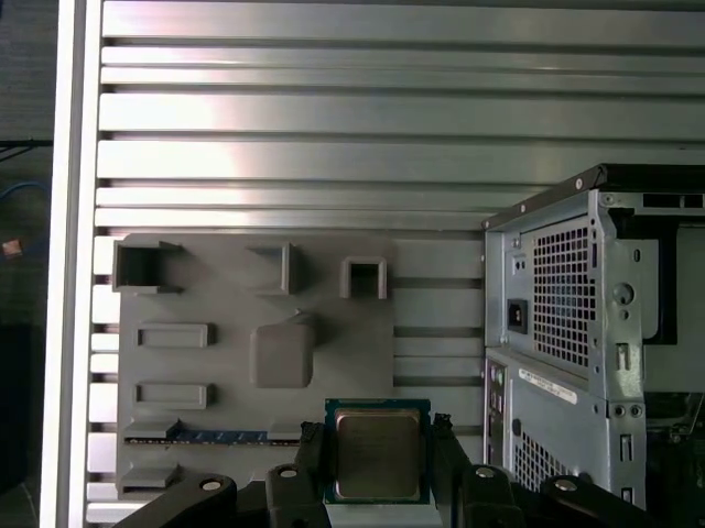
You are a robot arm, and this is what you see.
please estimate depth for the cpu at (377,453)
149 mm.
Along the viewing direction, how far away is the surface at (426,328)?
355 mm.
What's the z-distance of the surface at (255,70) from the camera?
361 mm.
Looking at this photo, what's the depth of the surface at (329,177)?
359 mm.
